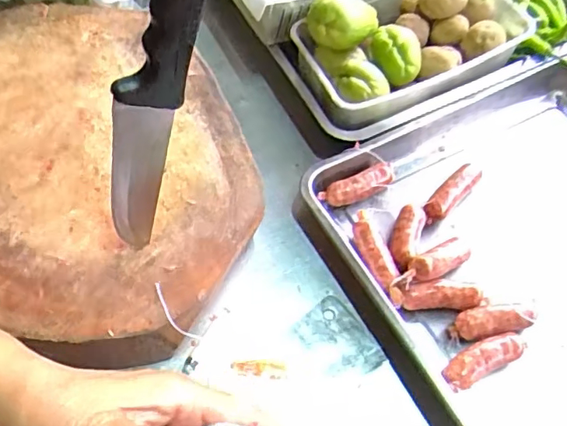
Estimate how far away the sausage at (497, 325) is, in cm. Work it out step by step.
Opposite edges: (448, 329), (535, 312)
True size ≈ 8.7 cm
Size in the image = √((535 - 448)² + (329 - 312)²) = 89 px
Focal length ≈ 550 px
Distance from the camera = focal length × true size / size in the image = 550 × 8.7 / 89 = 53.8 cm
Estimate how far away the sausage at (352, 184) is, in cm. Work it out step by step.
Opposite edges: (319, 200), (392, 168)
True size ≈ 9.2 cm
Size in the image = √((392 - 319)² + (200 - 168)²) = 80 px
Distance from the camera = focal length × true size / size in the image = 550 × 9.2 / 80 = 63.2 cm
